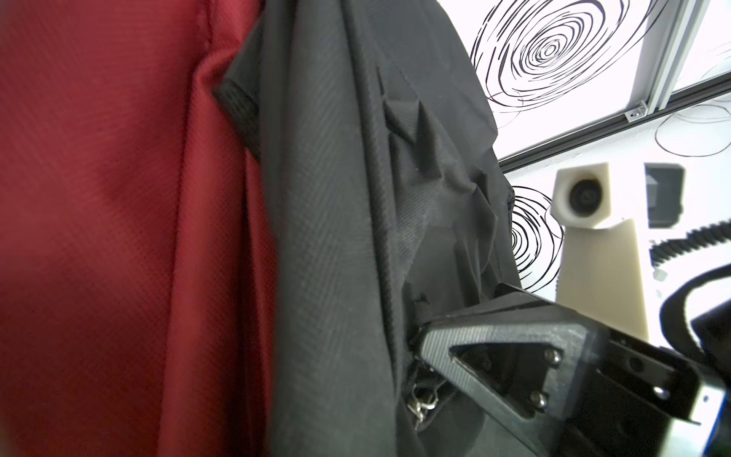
**Question:** How far must the arm move sideways so the gripper is aligned with the red fabric at (138, 299)?
**Answer:** left by 54 mm

**Question:** In the wrist-mounted camera's frame, is an up or a down shift needed to point at the red fabric at (138, 299)?
**Answer:** up

